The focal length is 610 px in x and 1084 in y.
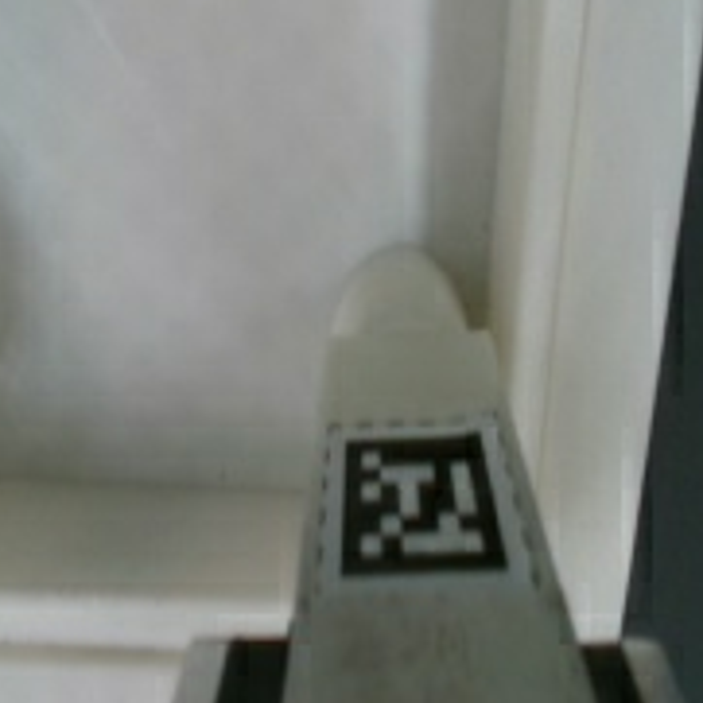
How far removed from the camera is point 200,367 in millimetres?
141

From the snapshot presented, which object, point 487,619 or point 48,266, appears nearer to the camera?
point 487,619

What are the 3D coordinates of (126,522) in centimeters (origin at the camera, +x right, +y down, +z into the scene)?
(-5.0, 2.2, 14.0)

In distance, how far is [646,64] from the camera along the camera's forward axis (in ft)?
0.330

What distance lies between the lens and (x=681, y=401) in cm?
14.4

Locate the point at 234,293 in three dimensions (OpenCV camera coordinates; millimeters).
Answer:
(-26, -7, 138)

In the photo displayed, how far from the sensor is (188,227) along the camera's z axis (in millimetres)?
135

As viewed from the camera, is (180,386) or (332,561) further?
(180,386)

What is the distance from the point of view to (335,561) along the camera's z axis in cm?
7.1

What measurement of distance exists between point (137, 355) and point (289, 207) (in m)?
0.040

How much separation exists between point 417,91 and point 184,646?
0.081m

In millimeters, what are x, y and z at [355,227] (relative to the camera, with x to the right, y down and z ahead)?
(1, -15, 134)

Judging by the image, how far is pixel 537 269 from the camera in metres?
0.108

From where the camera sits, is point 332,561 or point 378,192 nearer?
point 332,561

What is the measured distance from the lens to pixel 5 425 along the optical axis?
145 mm

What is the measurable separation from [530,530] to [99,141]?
0.331 feet

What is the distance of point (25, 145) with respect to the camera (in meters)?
0.131

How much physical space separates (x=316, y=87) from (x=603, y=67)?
0.056 m

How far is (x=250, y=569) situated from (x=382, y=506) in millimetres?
62

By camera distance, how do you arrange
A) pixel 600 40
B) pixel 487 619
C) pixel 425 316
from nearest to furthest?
pixel 487 619 → pixel 600 40 → pixel 425 316

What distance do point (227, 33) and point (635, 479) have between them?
3.74 inches

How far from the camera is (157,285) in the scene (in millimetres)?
137

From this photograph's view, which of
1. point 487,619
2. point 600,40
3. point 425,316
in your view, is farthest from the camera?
point 425,316
